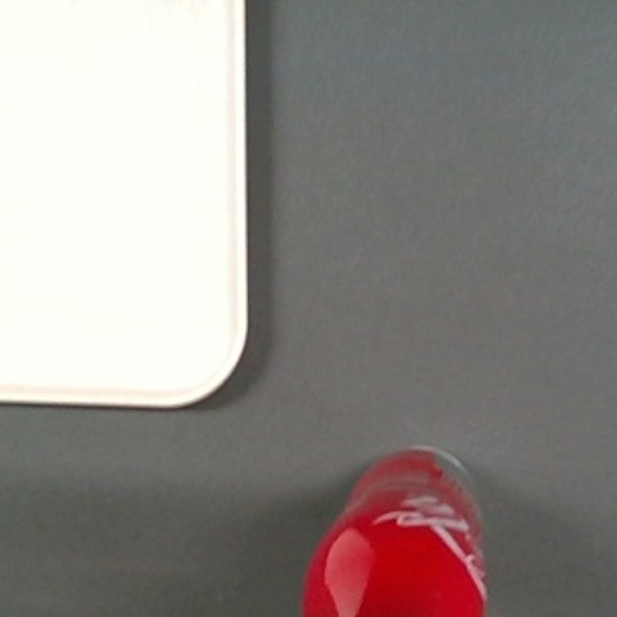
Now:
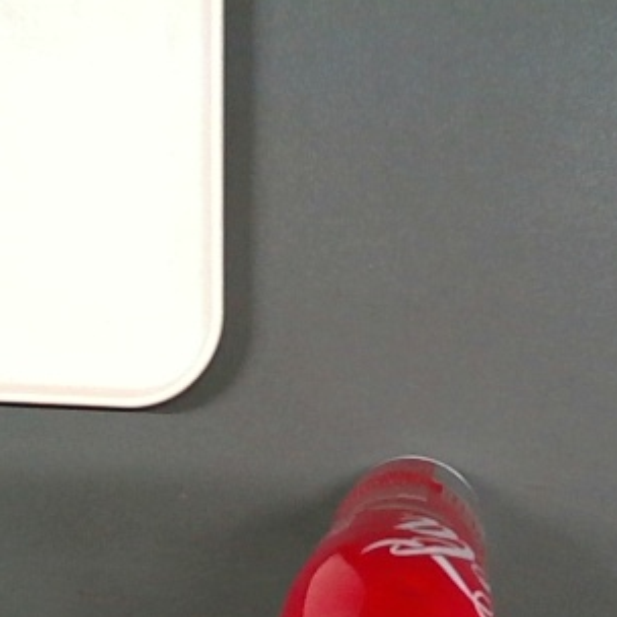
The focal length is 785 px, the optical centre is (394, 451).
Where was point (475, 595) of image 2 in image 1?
[469, 558]
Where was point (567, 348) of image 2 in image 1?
[553, 348]
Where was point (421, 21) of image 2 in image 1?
[419, 61]
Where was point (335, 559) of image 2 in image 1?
[350, 531]
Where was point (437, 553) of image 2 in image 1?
[436, 523]
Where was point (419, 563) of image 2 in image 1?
[420, 532]
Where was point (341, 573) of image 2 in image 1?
[355, 541]
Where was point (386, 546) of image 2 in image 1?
[393, 519]
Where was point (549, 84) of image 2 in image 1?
[533, 115]
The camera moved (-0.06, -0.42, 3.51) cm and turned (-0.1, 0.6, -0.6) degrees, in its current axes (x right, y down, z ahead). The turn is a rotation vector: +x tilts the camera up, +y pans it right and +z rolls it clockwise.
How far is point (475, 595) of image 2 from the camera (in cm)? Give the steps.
In image 1: (469, 558)
Lens distortion: small
Without the rotation = (469, 558) rotated by (0.1, -0.6, 0.6) degrees = (460, 557)
Shift in y = 557 - 595 = -38 px
Pixels from centre = 557 - 451 = 106 px
Depth = (focal length × move down - pixels from centre × move ahead) / shift = (785 × (-0.42) - 106 × 3.51) / (-38) = (-329.7 - 372.06) / (-38) = -701.76 / (-38) = 18.5 cm
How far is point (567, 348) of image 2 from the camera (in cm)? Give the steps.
In image 1: (553, 348)
Lens distortion: small
Without the rotation = (553, 348) rotated by (0.1, -0.6, 0.6) degrees = (546, 348)
Shift in x = 546 - 567 = -21 px
Pixels from centre = 546 - 394 = 152 px
Depth = (focal length × move right - pixels from centre × move ahead) / shift = (785 × (-0.06) - 152 × 3.51) / (-21) = (-47.1 - 533.52) / (-21) = -580.62 / (-21) = 27.6 cm
